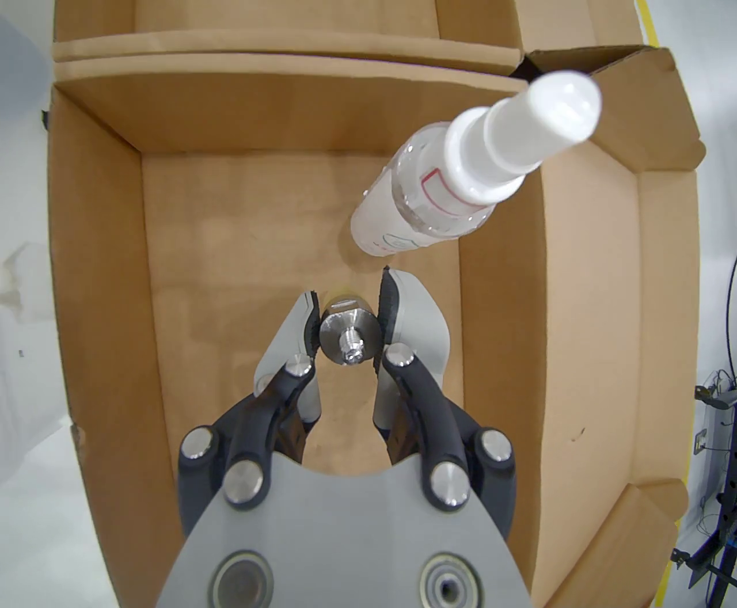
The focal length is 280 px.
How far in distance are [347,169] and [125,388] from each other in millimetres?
178

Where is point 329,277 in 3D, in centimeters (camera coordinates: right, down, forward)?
(-2.0, -1.0, 18.4)

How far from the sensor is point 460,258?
0.198 metres

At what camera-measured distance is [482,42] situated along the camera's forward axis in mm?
150

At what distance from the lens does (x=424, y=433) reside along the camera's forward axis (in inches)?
2.67

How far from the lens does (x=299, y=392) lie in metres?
0.085

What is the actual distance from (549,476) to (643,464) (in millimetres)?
229

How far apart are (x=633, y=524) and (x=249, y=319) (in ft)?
1.238

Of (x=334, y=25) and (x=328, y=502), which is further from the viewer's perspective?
(x=334, y=25)

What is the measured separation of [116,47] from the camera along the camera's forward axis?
0.099 m

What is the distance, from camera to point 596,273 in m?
0.176

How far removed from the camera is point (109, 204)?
13.1cm

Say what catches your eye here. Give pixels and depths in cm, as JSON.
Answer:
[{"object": "cardboard box", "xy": [103, 288], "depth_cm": 12.5}]

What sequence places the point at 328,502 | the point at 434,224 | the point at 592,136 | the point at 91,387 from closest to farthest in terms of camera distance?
the point at 328,502 → the point at 434,224 → the point at 91,387 → the point at 592,136

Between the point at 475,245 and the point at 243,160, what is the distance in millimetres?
159

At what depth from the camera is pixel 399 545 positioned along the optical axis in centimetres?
4.8

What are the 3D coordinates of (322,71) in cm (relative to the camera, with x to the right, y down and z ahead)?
(-1.5, -9.4, 11.3)

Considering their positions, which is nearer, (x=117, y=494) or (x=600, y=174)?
(x=117, y=494)
